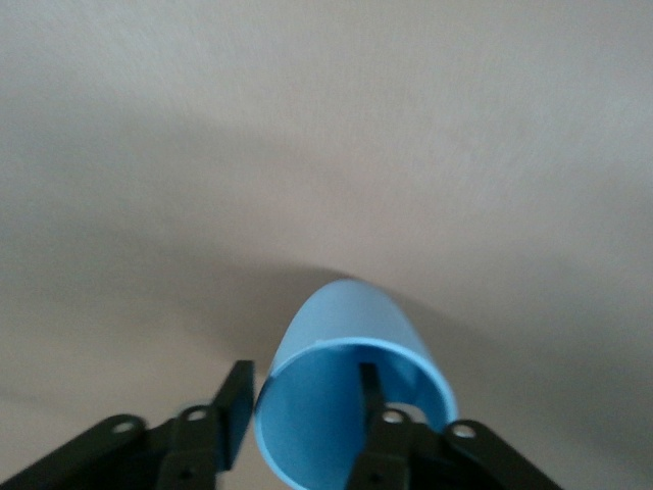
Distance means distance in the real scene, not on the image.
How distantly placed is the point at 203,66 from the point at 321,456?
20.3cm

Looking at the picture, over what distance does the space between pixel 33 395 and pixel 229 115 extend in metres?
0.23

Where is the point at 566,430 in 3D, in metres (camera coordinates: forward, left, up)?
(0.251, -0.152, -0.116)

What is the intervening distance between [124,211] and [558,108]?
0.25 metres

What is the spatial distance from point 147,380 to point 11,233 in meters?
0.12

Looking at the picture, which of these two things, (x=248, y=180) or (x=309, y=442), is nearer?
(x=309, y=442)

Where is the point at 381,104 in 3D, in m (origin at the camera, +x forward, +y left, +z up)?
(0.213, -0.028, 0.078)

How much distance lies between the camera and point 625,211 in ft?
0.71

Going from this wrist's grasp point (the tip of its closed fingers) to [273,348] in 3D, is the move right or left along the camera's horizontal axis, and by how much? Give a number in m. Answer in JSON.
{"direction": "left", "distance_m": 0.025}

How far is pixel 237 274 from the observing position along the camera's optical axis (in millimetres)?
241

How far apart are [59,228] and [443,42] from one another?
0.24m

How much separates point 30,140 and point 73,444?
197mm

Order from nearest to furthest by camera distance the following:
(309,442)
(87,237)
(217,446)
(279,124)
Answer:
1. (217,446)
2. (309,442)
3. (279,124)
4. (87,237)

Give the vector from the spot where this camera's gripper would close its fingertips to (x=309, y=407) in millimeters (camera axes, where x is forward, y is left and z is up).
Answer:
(28, -1, -15)

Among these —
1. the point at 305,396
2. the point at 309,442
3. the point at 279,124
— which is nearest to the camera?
the point at 309,442

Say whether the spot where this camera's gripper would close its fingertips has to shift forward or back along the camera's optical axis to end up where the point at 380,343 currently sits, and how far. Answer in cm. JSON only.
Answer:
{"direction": "back", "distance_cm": 2.4}

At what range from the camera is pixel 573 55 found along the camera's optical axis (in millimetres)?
197

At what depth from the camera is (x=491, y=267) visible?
0.23m

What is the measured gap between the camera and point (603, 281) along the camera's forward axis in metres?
0.23

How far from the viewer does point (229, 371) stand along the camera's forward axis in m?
0.25

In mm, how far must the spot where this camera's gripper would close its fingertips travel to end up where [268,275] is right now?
93

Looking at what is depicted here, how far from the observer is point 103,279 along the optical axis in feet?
0.80

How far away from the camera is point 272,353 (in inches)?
9.82

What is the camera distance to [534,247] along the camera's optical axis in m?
0.22

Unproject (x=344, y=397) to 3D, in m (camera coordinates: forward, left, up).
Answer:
(0.205, -0.008, -0.077)

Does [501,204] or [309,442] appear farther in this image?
[501,204]
